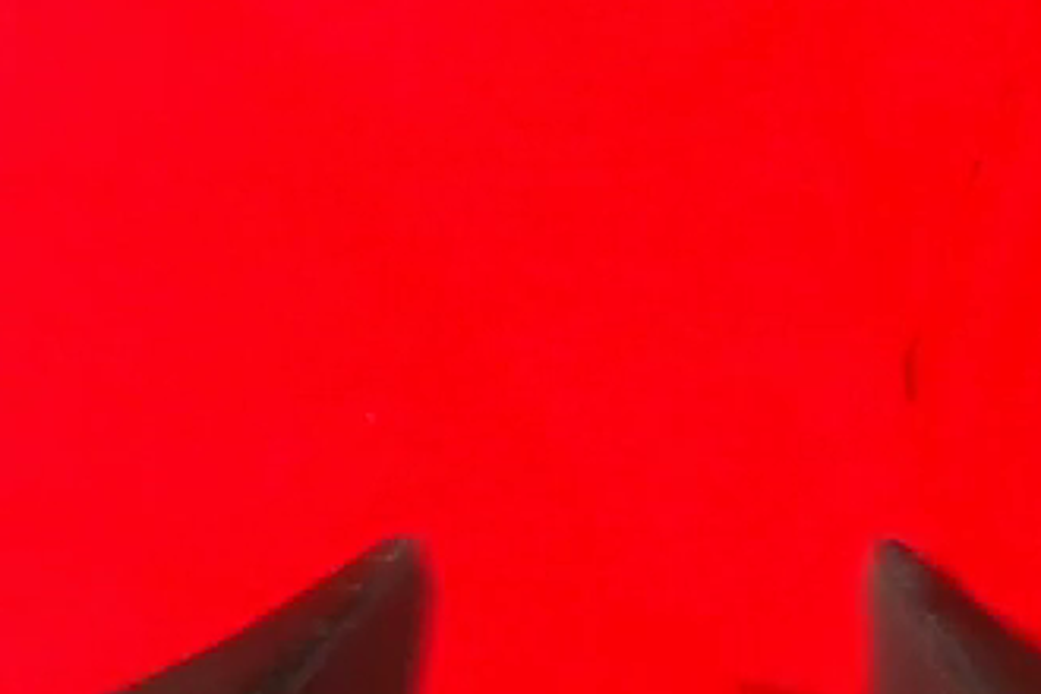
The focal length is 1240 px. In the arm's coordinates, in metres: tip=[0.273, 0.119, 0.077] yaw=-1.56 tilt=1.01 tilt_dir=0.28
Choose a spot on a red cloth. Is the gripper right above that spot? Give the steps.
Red cloth: at (673, 137)
Going straight down, the gripper lands at: (810, 554)
Error right in the picture ~ -0.023 m
Error up in the picture ~ 0.072 m
Picture right, in the arm's axes = (cos(yaw), sin(yaw)) = (cos(-1.56), sin(-1.56)) = (0.011, -1.000)
Picture up, in the arm's axes = (-sin(yaw), cos(yaw)) = (1.000, 0.011)
Move = error right * picture right + error up * picture up = -0.023 * (0.011, -1.000) + 0.072 * (1.000, 0.011) = (0.072, 0.024) m
Target = tip + move = (0.273, 0.119) + (0.072, 0.024) = (0.345, 0.143) m
Length of the move = sqrt(0.072**2 + 0.024**2) = 0.076 m
Lined up (within 0.02 m)? 0.076 >= 0.02, so no
